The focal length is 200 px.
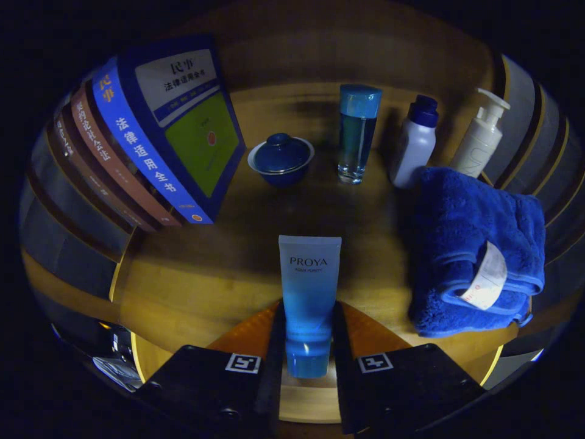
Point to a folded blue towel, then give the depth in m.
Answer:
(475, 244), 0.088 m

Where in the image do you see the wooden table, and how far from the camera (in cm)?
[191,286], 17.5 cm

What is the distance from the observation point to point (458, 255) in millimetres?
91

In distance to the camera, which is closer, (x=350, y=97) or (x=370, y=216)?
(x=350, y=97)

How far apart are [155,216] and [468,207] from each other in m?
0.318

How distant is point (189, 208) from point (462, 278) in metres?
0.252

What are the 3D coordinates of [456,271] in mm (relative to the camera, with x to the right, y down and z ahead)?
(101, 36, 89)

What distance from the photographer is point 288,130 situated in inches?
10.72

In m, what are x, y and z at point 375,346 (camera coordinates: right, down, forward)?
(0.037, 0.068, 0.069)

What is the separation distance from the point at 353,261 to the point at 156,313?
8.78 inches

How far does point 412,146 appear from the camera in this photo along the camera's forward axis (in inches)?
6.27

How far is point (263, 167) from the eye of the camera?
7.71 inches

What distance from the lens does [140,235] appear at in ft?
0.730

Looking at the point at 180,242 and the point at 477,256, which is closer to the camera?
the point at 477,256

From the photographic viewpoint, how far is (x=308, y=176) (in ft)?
0.789

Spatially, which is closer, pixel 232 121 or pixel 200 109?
pixel 200 109

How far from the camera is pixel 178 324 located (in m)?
0.151

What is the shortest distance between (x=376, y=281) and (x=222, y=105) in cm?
29.8

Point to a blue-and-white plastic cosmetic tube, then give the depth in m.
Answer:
(308, 299), 0.112 m

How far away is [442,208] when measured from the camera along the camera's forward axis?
0.117m
